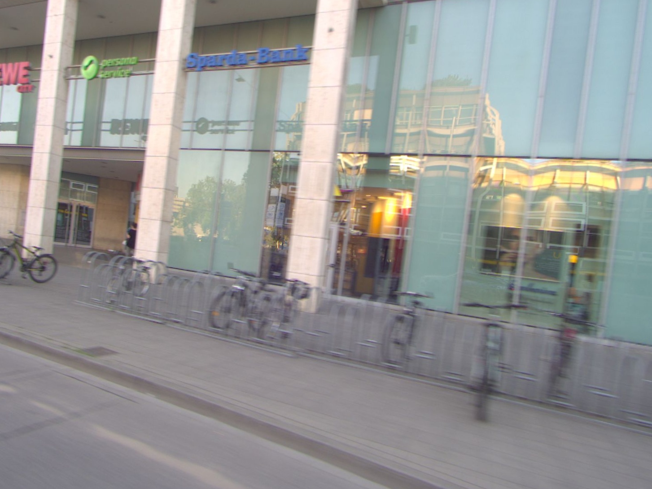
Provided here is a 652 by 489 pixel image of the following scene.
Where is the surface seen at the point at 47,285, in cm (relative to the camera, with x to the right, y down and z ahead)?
(-668, 96, 1006)

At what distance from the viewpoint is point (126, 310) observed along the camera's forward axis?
26.7ft

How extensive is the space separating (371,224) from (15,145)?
666 inches

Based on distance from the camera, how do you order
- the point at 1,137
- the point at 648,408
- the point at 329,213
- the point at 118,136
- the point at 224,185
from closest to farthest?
the point at 648,408 → the point at 329,213 → the point at 224,185 → the point at 118,136 → the point at 1,137

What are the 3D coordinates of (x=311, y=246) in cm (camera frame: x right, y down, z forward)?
(-38, 6, 1112)

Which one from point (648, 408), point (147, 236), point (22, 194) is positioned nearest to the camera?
point (648, 408)

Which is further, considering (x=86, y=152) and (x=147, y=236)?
(x=86, y=152)

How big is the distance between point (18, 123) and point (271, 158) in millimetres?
13562

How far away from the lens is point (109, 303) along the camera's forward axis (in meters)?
8.67

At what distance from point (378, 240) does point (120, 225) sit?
1684 centimetres

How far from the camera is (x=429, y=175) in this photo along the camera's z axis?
1354cm

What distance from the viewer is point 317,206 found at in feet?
36.4

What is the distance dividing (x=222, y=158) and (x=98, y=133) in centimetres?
635

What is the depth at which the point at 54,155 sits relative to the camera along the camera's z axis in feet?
47.9

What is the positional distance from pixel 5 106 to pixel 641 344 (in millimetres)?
26287

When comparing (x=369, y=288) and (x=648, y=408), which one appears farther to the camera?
(x=369, y=288)

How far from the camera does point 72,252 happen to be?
2100 centimetres

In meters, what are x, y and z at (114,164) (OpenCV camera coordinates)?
(-9.42, -3.44, 19.13)

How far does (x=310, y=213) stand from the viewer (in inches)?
440

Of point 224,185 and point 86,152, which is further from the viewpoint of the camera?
point 86,152

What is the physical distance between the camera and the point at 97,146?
1807 cm

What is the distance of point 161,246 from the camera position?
12.9 metres

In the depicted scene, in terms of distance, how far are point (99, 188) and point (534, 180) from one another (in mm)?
22851
